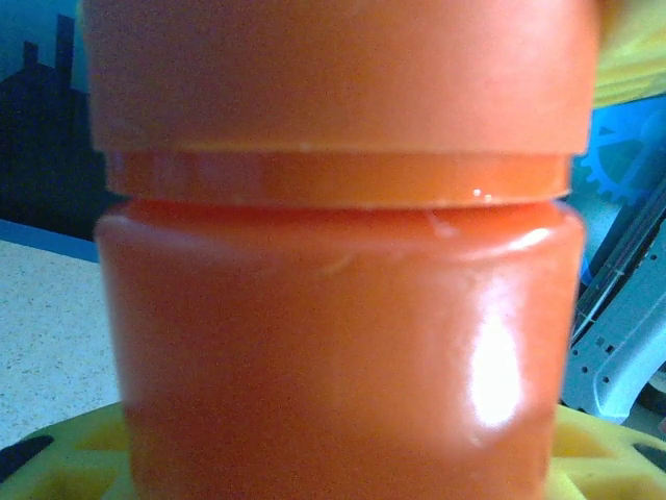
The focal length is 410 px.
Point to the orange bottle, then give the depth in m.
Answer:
(333, 344), 0.046 m

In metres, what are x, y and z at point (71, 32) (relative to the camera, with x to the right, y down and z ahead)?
(-0.328, -0.272, 0.503)

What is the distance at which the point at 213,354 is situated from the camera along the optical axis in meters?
0.05

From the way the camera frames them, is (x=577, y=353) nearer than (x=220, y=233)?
No

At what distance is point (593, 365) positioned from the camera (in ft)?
1.23

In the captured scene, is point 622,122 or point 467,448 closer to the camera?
point 467,448

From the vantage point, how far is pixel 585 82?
0.165ft

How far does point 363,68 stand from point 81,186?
2.192ft

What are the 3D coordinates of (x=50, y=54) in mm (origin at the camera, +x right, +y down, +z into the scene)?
(-362, -249, 513)

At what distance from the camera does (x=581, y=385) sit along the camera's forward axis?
0.38 metres

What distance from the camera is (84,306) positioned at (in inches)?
19.40

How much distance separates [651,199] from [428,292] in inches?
31.12

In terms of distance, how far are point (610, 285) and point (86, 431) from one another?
786mm

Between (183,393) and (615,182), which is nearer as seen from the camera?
(183,393)

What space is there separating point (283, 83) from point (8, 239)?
0.71m

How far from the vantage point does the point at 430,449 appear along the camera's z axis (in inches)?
1.96

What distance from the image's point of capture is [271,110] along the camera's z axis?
0.04m

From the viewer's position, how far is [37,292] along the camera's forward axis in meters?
0.49
